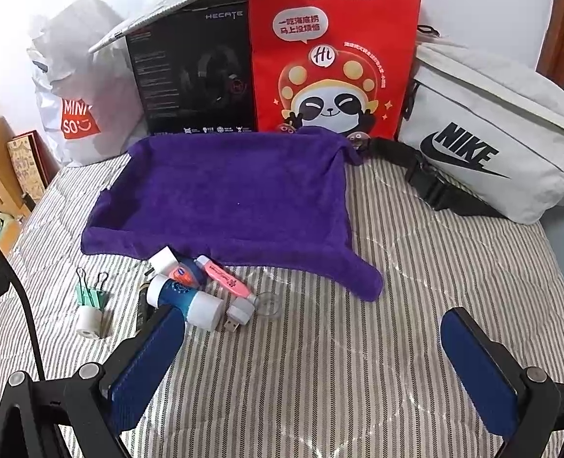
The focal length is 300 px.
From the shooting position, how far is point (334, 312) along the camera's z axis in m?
0.300

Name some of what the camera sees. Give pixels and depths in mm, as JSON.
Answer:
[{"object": "blue-and-white tube", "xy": [188, 297], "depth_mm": 278}, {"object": "green binder clip", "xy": [91, 293], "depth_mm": 311}, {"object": "white Nike waist bag", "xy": [498, 134], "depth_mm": 305}, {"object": "white paper roll", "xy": [90, 322], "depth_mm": 278}, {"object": "USB stick", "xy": [239, 317], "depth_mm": 286}, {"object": "pink highlighter", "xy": [224, 275], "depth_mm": 322}]

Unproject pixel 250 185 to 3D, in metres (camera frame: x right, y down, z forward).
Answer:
(-0.045, -0.060, 0.420)

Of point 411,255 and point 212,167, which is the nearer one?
point 411,255

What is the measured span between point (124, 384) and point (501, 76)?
459 mm

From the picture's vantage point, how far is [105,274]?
344 millimetres

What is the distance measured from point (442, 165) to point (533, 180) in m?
0.145

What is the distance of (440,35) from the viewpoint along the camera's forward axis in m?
0.391

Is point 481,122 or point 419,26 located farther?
point 419,26

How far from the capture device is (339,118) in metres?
0.435

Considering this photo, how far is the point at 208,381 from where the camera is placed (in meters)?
0.259

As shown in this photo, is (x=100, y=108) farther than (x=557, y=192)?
Yes

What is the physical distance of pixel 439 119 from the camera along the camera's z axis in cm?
36.9

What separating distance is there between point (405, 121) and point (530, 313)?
338 mm

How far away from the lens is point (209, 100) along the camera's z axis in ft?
1.491

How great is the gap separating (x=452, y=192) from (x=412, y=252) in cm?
10.6

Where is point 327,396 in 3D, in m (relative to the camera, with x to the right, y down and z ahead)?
(0.038, 0.154, 0.244)

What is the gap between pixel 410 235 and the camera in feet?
1.170
